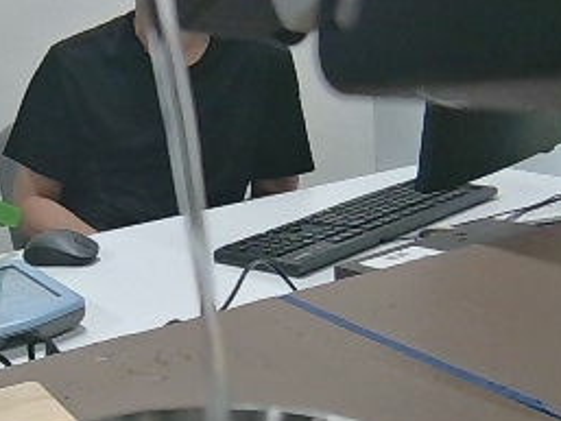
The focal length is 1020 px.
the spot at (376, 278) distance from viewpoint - 84 centimeters.
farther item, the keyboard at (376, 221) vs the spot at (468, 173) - The keyboard at (376, 221).
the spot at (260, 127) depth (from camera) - 178 centimeters.
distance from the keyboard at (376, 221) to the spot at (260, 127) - 48 centimeters.
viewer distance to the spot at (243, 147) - 177 centimeters.
